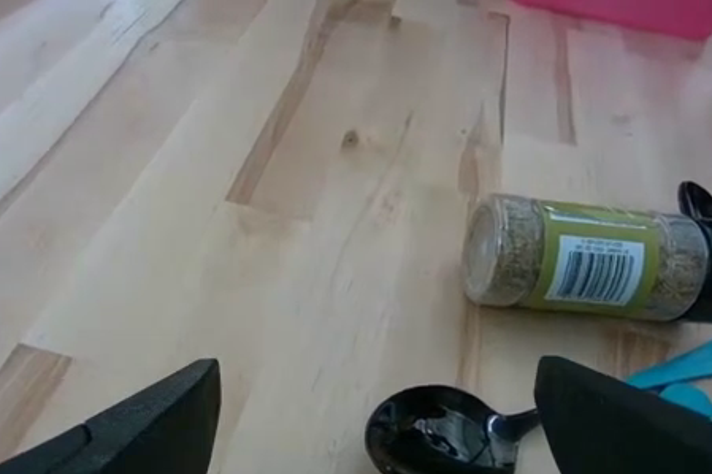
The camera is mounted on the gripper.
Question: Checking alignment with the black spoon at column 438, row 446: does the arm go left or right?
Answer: right

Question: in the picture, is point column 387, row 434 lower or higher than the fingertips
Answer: lower

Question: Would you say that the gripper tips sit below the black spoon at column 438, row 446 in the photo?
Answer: no

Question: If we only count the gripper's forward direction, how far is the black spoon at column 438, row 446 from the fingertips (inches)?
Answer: 1.3

